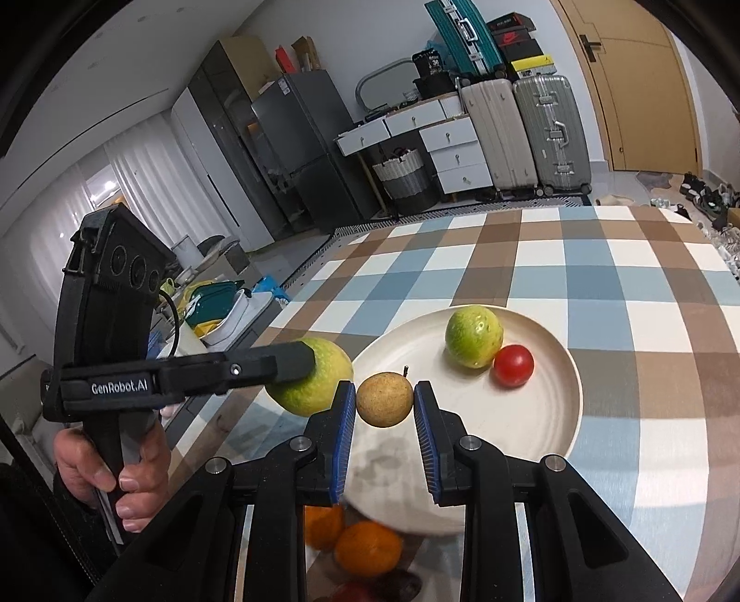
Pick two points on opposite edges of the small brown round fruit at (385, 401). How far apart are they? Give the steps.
Physical size: about 2.4 cm
Edge pixels: (379, 373), (391, 426)
Size in pixels = sqrt((391 - 379)^2 + (426 - 373)^2) = 54 px
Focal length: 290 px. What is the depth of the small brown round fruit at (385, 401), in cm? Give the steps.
Distance = focal length * physical size / size in pixels = 290 * 2.4 / 54 = 12.9 cm
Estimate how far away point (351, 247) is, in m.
0.595
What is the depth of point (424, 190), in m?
1.872
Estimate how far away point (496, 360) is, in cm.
20.4
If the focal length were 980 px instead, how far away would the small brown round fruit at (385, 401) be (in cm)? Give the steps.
Distance = focal length * physical size / size in pixels = 980 * 2.4 / 54 = 43.6 cm
